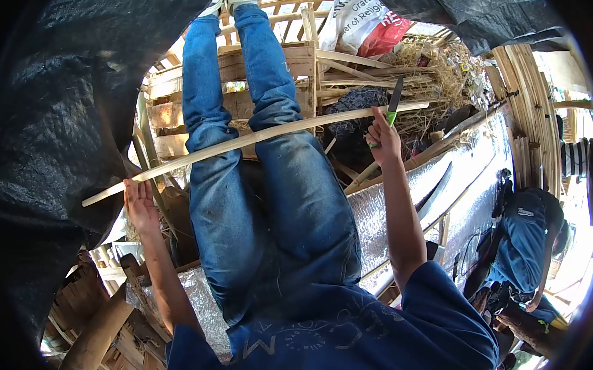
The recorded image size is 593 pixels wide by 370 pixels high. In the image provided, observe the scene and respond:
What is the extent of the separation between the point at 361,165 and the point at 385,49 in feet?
1.94

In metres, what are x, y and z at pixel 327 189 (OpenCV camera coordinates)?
(0.058, 0.008, 0.379)

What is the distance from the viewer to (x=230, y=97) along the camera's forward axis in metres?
0.53

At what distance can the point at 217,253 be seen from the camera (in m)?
0.33

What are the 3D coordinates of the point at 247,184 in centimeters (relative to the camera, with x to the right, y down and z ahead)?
(-10.2, 0.0, 40.7)

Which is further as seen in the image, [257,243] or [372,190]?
[372,190]

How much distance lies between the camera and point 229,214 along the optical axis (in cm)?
34.3

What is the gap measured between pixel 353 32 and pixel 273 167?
68.2 cm

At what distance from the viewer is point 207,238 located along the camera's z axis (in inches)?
12.96

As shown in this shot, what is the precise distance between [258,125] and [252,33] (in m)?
0.27

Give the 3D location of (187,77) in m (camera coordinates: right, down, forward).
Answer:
(-0.253, -0.249, 0.365)

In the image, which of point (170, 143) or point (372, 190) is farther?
point (170, 143)

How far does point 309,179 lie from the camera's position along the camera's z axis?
369 millimetres

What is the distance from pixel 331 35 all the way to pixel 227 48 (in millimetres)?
414

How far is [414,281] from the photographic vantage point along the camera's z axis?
0.26 meters

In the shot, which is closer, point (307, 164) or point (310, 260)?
point (310, 260)

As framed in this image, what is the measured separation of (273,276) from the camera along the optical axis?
32.2cm

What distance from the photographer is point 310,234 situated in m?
0.35

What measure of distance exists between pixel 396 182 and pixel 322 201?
0.519 feet

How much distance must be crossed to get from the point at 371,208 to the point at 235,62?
56.2 centimetres

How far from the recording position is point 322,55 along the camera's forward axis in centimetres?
72.0

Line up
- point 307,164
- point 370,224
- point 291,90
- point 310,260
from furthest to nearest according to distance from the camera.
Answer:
point 370,224 > point 291,90 > point 307,164 > point 310,260

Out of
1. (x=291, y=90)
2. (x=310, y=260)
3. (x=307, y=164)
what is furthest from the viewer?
(x=291, y=90)
